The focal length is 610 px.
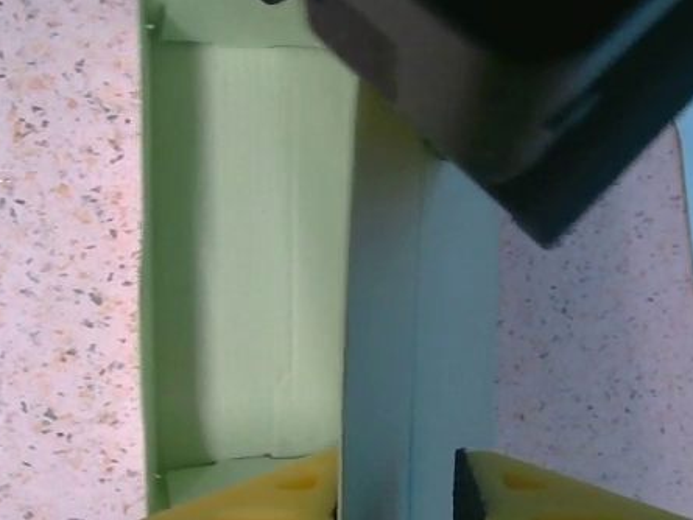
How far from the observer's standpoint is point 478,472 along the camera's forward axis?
7.9 centimetres

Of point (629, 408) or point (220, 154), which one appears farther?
point (629, 408)

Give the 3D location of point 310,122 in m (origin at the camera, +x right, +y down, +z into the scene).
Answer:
(-0.012, -0.047, 0.208)

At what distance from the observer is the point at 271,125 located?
0.20 metres

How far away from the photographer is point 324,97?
0.682 feet

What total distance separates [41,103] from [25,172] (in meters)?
0.02

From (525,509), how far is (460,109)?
50 millimetres

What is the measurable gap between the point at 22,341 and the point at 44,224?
3.5 centimetres

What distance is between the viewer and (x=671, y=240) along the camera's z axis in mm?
273

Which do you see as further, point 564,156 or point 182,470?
point 182,470

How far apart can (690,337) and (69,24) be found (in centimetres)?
28.8

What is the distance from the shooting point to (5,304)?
7.38 inches

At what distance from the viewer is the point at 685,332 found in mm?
280

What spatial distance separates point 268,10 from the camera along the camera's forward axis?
0.18 meters

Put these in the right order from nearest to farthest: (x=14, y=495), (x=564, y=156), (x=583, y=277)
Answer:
1. (x=564, y=156)
2. (x=14, y=495)
3. (x=583, y=277)

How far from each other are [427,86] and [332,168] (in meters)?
0.17

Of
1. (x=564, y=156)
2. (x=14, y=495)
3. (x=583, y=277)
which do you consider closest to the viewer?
(x=564, y=156)

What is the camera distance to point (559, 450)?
26.1 cm

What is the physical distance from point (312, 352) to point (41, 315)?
0.09 metres

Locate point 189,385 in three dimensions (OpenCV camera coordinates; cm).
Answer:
(-5.1, 4.1, 20.4)

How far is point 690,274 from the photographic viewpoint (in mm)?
279

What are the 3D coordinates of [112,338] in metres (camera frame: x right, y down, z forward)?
(-0.073, 0.025, 0.198)
